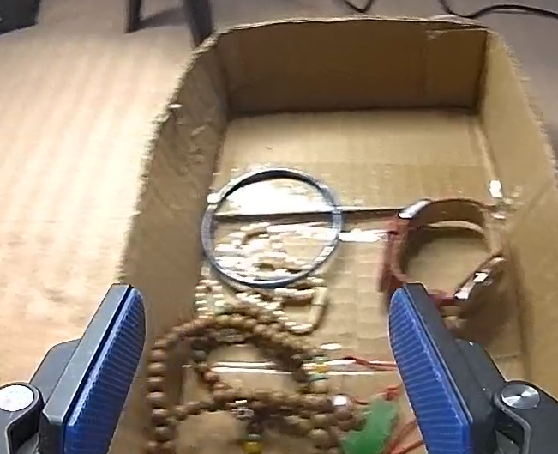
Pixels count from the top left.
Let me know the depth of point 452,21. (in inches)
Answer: It's about 10.2 in away.
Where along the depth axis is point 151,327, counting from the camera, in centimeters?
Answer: 21.4 cm.
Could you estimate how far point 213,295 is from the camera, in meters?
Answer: The depth is 0.257 m.
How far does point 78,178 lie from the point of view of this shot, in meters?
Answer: Somewhere near 0.320 m.
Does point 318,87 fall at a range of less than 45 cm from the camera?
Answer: yes
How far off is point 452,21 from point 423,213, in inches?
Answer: I'd say 4.2 in.
